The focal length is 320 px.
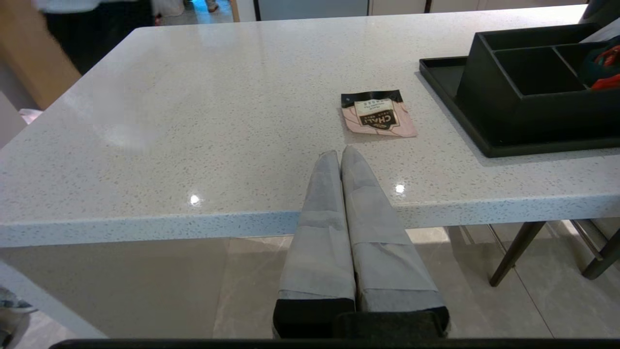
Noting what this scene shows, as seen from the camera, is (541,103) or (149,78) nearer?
(541,103)

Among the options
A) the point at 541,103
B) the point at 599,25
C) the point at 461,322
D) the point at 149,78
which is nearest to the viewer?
the point at 541,103

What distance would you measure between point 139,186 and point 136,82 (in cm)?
25.8

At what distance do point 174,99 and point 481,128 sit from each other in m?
0.437

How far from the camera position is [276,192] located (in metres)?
0.341

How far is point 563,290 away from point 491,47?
46.81 inches

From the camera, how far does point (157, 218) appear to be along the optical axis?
1.060 feet

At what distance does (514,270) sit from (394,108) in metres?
1.139

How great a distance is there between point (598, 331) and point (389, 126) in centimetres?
124.4

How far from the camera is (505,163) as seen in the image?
0.355 meters

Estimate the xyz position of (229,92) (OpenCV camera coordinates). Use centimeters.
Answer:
(-12.4, -13.5, 49.0)

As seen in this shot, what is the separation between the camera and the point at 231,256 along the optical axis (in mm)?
1300

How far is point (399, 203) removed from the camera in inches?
12.64

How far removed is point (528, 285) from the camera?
3.874 feet

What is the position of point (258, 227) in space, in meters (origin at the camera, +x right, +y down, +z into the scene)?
(-0.053, 0.050, 0.334)

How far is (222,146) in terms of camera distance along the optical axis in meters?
0.400

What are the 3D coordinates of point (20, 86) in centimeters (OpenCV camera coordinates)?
(-100.3, -32.5, 109.5)

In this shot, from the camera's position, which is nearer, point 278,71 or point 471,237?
point 278,71

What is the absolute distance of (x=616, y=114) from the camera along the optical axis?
0.349 m

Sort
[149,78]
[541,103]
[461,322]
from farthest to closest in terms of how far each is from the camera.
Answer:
[461,322] > [149,78] > [541,103]

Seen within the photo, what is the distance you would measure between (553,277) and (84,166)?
1513 millimetres

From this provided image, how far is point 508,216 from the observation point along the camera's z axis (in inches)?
12.53
